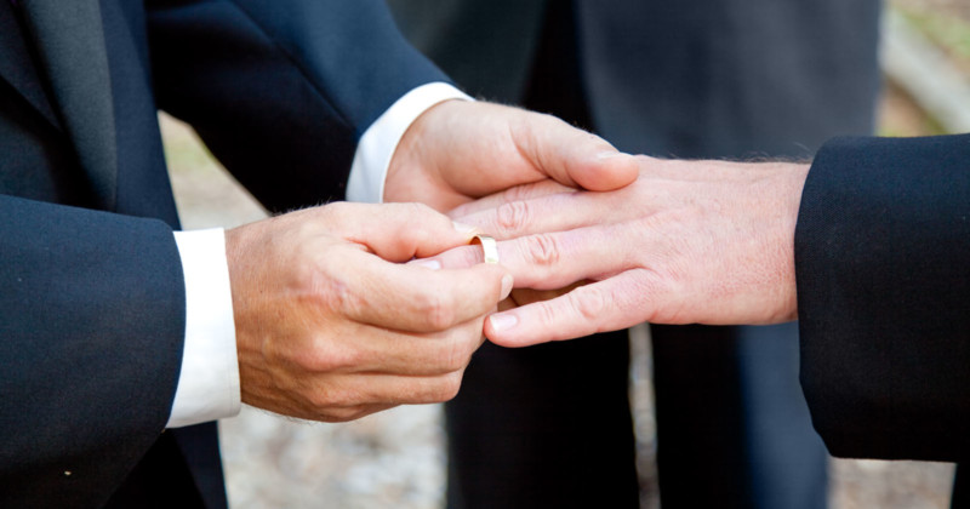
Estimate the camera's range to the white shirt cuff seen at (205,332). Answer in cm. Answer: 58.2 cm.
